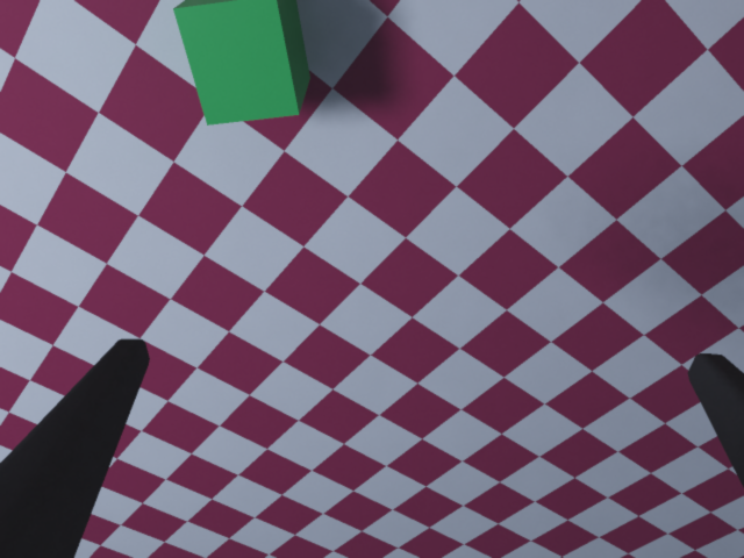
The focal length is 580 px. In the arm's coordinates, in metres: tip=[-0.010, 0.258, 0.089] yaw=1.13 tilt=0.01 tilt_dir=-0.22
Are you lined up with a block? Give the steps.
Block: pixel (244, 57)
Where the gripper would land: (397, 100)
Gap right in the image ~ -0.045 m
Gap up in the image ~ 0.023 m
Image right, in the arm's axes = (cos(yaw), sin(yaw)) = (cos(1.13), sin(1.13)) = (0.427, 0.904)
Image up, in the arm's axes = (-sin(yaw), cos(yaw)) = (-0.904, 0.427)
Move = gap right * image right + gap up * image up = -0.045 * (0.427, 0.904) + 0.023 * (-0.904, 0.427) = (-0.040, -0.031) m
New position = tip + move = (-0.010, 0.258) + (-0.040, -0.031) = (-0.050, 0.227) m
Length of the move = sqrt((-0.040)**2 + (-0.031)**2) = 0.051 m
Lined up (within 0.02 m)? 0.051 >= 0.02, so no
